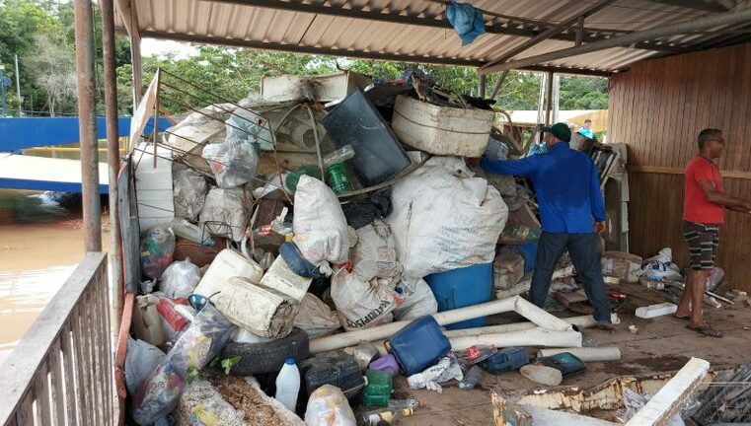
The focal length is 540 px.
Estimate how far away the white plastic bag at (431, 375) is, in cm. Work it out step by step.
Edges: (410, 388), (458, 361)
Physical span: about 35.9 cm
Apparent span = sqrt((458 - 410)^2 + (388 - 361)^2) = 55 px
Distance from the camera = focal length * physical span / apparent span = 540 * 35.9 / 55 = 352.5 cm
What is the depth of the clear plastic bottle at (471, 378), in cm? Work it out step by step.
Edges: (478, 365), (461, 389)
Physical span: about 18.5 cm
Apparent span = sqrt((478 - 461)^2 + (389 - 365)^2) = 29 px
Distance from the camera = focal length * physical span / apparent span = 540 * 18.5 / 29 = 344.5 cm
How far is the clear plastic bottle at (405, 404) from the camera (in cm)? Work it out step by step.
Edges: (388, 403), (419, 404)
Physical span: about 18.6 cm
Apparent span = sqrt((419 - 388)^2 + (404 - 403)^2) = 31 px
Distance from the camera = focal length * physical span / apparent span = 540 * 18.6 / 31 = 324.0 cm
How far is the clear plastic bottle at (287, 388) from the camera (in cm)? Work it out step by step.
Edges: (293, 358), (283, 405)
Physical span: about 27.0 cm
Apparent span = sqrt((293 - 283)^2 + (405 - 358)^2) = 48 px
Distance from the camera = focal length * physical span / apparent span = 540 * 27.0 / 48 = 303.8 cm
